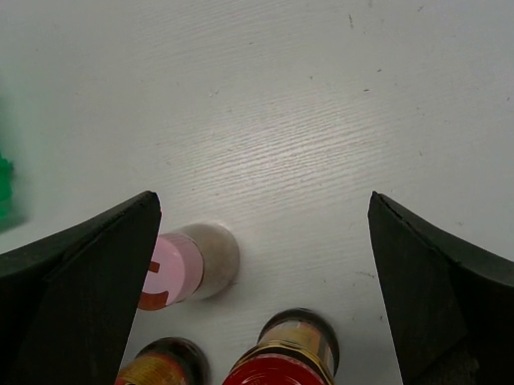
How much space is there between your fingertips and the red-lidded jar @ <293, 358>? around 11 cm
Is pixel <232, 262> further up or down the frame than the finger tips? down
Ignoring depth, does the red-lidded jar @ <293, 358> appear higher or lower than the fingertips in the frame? lower
